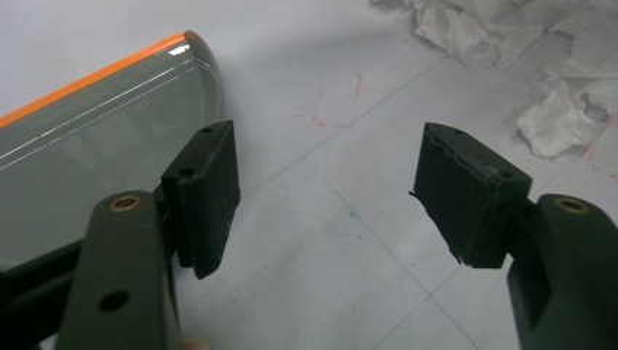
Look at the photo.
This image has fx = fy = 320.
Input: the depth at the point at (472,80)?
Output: 19 centimetres
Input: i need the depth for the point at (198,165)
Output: 8 centimetres
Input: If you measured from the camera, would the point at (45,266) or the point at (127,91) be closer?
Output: the point at (45,266)
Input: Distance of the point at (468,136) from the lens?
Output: 10 centimetres
